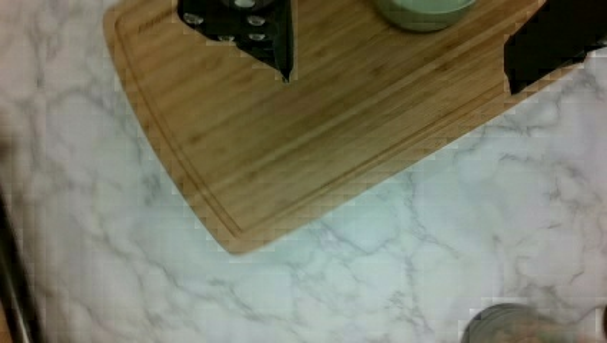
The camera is 436 mm above the countertop.
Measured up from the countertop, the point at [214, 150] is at 15 mm.
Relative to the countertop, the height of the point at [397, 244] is 0 mm.
